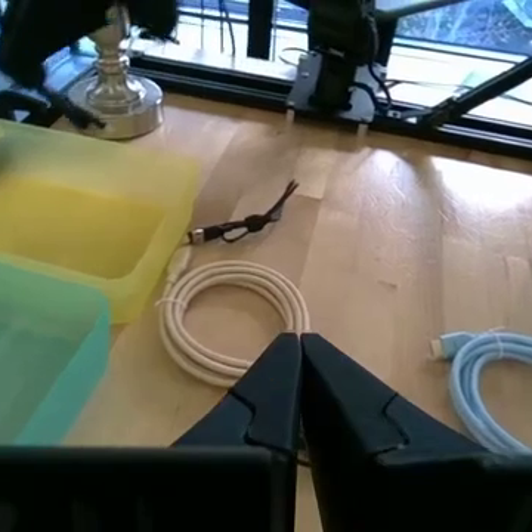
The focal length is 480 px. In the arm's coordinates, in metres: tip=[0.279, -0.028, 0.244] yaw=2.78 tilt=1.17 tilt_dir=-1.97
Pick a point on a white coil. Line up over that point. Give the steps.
White coil: at (237, 315)
Going straight down, the gripper lands: below the image
Offset right in the image ~ -0.001 m
Offset up in the image ~ 0.228 m
Image right, in the arm's axes = (cos(yaw), sin(yaw)) = (cos(2.78), sin(2.78)) = (-0.935, 0.354)
Image up, in the arm's axes = (-sin(yaw), cos(yaw)) = (-0.354, -0.935)
Move = offset right * image right + offset up * image up = -0.001 * (-0.935, 0.354) + 0.228 * (-0.354, -0.935) = (-0.080, -0.214) m
New position = tip + move = (0.279, -0.028) + (-0.080, -0.214) = (0.199, -0.242) m
Length of the move = sqrt((-0.080)**2 + (-0.214)**2) = 0.228 m
Lined up before moving (within 0.02 m)? 0.228 >= 0.02, so no
